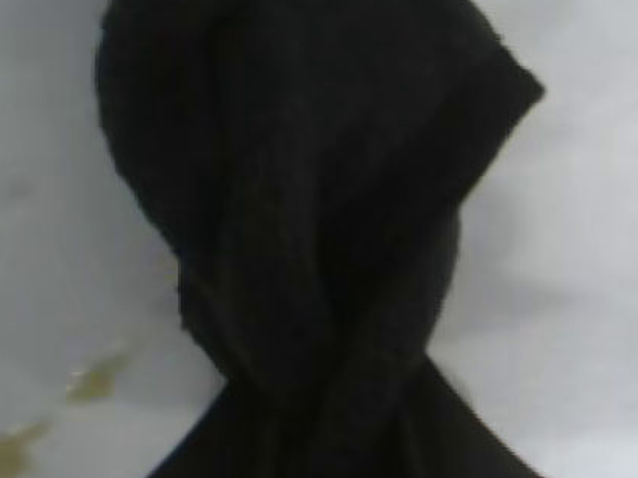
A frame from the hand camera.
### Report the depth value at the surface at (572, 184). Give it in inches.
5.4 inches.

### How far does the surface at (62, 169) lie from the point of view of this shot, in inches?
5.5 inches.

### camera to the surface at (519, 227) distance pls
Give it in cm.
13.9 centimetres.

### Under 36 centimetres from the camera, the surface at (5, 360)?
Yes.

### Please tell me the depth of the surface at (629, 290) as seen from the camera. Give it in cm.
14.0 centimetres.

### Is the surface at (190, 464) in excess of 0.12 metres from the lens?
No.

